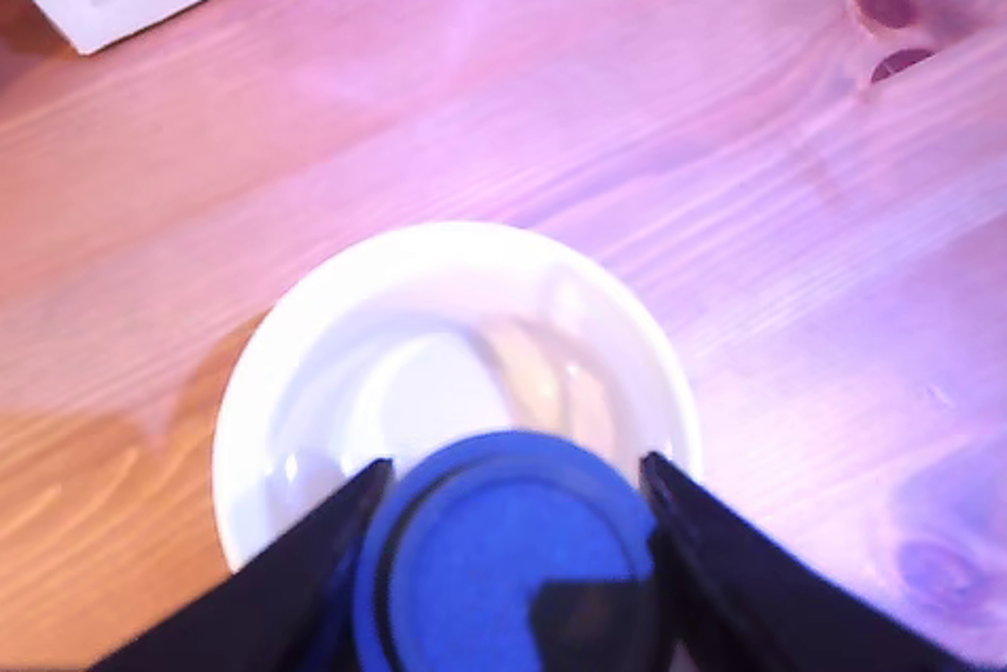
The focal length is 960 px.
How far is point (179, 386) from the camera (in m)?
0.24
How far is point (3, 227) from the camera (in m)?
0.25
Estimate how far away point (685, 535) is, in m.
0.10
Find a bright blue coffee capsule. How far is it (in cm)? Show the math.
Location: (514, 630)
Endpoints: (355, 602), (662, 602)
Size in the image = 662 - 355 = 307 px
Actual size: about 3.1 cm
Depth = focal length * actual size / size in the image = 960 * 3.1 / 307 = 9.7 cm
